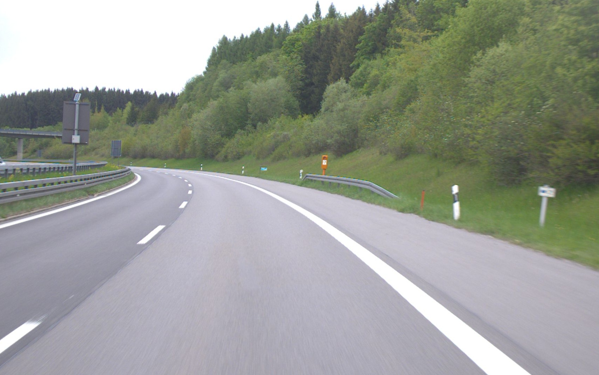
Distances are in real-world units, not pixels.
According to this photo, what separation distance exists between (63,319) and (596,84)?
28576 millimetres

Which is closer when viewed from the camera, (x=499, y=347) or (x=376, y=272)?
(x=499, y=347)

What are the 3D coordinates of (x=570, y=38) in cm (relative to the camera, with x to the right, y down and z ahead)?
(1040, -566, 4645)

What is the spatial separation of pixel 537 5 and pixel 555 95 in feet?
40.6

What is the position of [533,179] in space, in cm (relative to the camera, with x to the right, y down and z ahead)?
(883, -29, 4557)

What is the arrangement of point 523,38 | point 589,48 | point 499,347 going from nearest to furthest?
point 499,347 < point 589,48 < point 523,38

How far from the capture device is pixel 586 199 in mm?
35455

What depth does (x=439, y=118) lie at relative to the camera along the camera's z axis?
251 feet

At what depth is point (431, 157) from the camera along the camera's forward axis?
3110 inches

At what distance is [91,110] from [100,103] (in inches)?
25.2

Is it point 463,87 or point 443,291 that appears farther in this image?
point 463,87

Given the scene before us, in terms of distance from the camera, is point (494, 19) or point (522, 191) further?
point (494, 19)

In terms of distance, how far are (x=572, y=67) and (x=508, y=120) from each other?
15.3 ft

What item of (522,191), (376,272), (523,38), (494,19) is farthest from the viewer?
(494,19)

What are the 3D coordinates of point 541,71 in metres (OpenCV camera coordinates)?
(9.59, -4.56, 47.99)

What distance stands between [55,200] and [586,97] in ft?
57.4

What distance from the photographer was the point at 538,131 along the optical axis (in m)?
45.8

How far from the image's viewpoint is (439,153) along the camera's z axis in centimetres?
7341

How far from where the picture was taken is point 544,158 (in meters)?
40.1

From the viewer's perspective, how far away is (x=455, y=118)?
73.4m

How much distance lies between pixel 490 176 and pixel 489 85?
290 inches

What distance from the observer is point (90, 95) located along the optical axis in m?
65.1

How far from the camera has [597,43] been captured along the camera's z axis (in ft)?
122
